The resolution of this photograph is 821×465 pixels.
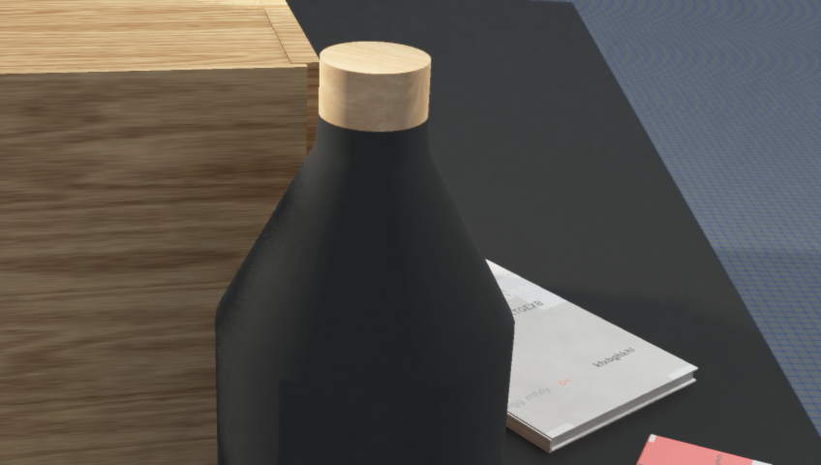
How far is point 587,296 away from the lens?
2.993ft

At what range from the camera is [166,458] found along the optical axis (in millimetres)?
484

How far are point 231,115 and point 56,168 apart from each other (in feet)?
0.200

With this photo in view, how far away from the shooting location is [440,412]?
1.134 ft

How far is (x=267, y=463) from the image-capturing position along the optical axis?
0.355m

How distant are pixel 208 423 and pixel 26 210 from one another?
0.108 meters

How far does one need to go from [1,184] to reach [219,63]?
0.272 ft

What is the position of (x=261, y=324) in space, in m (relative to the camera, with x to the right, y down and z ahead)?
(-0.040, 0.025, 0.347)

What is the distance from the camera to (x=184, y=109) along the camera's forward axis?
43.0cm

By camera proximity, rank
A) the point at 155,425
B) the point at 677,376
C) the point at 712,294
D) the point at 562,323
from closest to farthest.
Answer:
the point at 155,425
the point at 677,376
the point at 562,323
the point at 712,294

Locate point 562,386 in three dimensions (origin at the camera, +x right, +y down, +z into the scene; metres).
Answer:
(0.092, 0.094, 0.779)

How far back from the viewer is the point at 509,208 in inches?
41.46

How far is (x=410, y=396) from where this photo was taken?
33.9cm

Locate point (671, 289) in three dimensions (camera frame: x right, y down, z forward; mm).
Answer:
(190, 41, 930)

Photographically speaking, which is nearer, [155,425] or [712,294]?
[155,425]

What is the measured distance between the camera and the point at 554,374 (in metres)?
0.791

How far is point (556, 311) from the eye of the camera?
86.8 cm

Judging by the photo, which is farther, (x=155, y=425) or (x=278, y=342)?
(x=155, y=425)

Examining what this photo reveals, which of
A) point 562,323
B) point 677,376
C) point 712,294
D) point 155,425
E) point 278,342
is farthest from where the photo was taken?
point 712,294

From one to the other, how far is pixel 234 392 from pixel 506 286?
0.555 metres

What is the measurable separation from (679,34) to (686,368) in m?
3.553

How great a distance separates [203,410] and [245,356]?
13.9 cm
